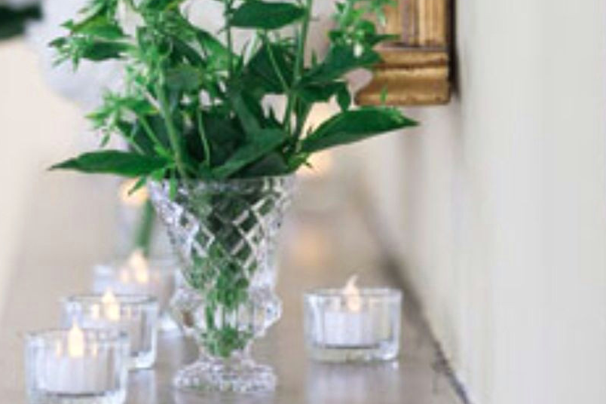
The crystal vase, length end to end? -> Best guess, 0.3 feet.
